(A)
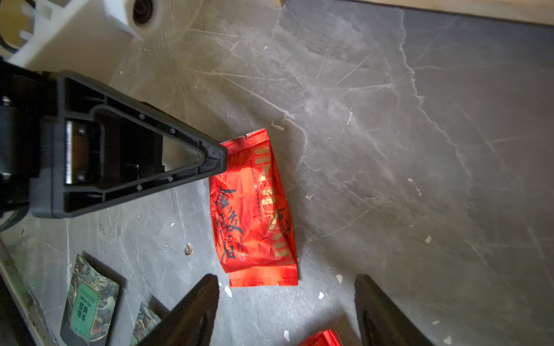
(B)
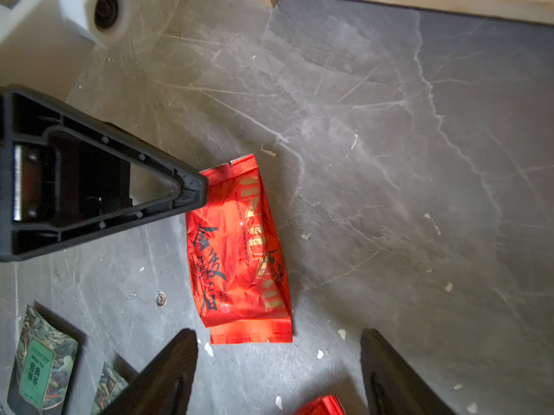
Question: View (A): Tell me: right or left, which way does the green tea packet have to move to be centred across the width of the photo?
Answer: Right.

